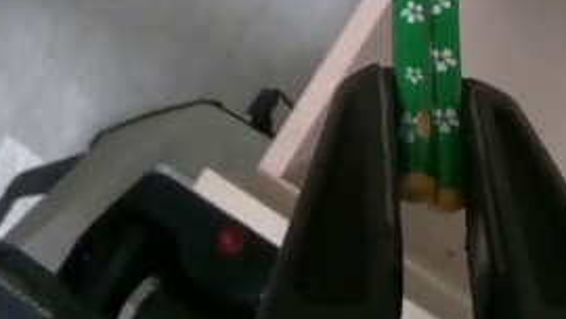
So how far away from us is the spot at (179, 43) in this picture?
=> Looks like 114.4 cm.
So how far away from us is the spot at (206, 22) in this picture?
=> Looks like 113.2 cm.
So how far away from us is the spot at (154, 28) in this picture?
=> Looks like 116.0 cm.
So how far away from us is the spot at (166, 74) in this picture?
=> Looks like 114.8 cm.
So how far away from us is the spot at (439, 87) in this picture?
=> Looks like 12.8 cm.
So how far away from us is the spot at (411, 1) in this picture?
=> Looks like 13.4 cm.
